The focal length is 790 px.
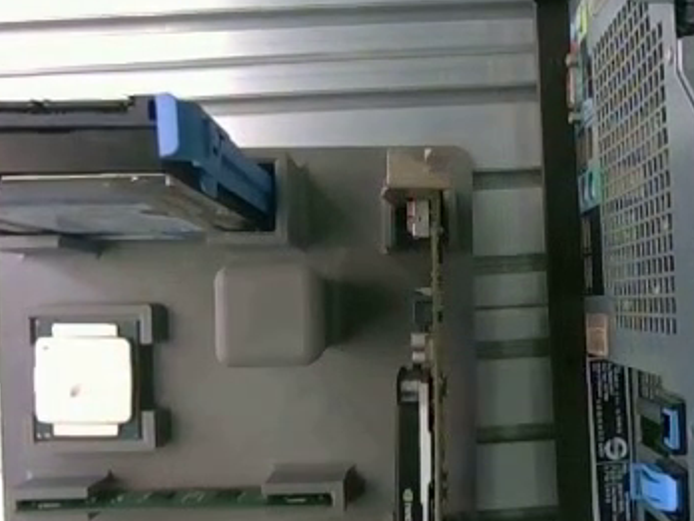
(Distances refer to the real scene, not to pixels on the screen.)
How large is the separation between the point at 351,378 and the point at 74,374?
0.122 meters

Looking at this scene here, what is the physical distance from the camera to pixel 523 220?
36.8 centimetres

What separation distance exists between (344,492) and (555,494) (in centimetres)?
10.2

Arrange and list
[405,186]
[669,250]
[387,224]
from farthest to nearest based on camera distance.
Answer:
[387,224] > [405,186] > [669,250]

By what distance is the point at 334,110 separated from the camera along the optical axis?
38.0 cm

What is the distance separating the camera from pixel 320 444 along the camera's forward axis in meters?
0.365

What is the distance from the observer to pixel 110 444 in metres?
0.360

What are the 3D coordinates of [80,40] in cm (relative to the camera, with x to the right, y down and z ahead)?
(-12.2, -10.1, 39.4)

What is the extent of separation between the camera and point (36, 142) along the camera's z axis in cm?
22.7

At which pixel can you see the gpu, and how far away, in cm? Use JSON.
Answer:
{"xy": [427, 418], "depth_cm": 28.4}

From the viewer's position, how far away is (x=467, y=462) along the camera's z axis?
0.360 metres

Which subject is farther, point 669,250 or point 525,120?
point 525,120

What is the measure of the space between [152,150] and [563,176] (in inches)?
7.68

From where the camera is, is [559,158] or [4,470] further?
[4,470]

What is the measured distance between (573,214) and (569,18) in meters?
0.087

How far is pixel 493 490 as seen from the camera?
0.362 metres

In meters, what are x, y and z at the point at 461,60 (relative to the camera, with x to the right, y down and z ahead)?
(0.055, -0.094, 0.375)

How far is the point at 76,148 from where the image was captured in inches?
8.87
